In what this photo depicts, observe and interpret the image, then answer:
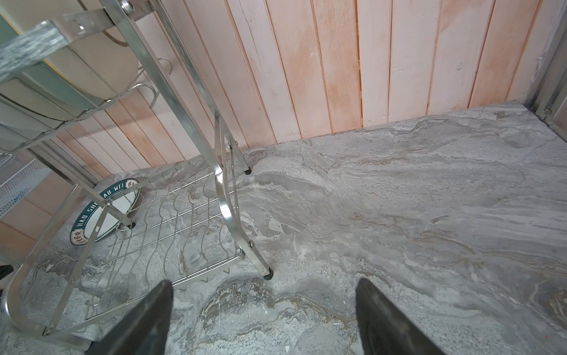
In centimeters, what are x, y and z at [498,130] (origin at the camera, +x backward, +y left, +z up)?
(-38.4, -35.1, 7.3)

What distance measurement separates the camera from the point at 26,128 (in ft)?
0.57

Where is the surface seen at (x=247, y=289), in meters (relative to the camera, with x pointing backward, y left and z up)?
(-0.333, 0.057, -0.160)

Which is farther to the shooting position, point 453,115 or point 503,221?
point 453,115

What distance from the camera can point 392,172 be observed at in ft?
1.29

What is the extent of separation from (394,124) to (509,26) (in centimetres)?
19.2

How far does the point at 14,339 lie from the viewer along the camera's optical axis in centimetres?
40.9

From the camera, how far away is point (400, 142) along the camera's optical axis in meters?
0.43

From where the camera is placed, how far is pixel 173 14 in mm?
383

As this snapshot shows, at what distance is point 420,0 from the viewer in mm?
340

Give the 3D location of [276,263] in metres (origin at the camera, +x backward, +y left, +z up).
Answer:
(-0.346, 0.013, -0.127)

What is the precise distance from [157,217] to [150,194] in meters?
0.11

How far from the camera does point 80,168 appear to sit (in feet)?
2.33

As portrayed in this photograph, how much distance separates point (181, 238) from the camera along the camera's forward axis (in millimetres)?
442

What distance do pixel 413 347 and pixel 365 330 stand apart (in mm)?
31

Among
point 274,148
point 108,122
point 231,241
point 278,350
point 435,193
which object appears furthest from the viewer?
point 108,122

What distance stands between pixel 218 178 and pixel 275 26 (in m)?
0.29

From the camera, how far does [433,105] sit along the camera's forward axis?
43.8cm

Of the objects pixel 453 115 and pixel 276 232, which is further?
pixel 453 115

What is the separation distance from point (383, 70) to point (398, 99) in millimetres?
66

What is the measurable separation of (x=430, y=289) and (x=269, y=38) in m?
0.44

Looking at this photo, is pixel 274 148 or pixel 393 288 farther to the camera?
pixel 274 148

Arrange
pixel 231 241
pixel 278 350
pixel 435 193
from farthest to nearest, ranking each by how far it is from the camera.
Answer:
pixel 231 241
pixel 435 193
pixel 278 350
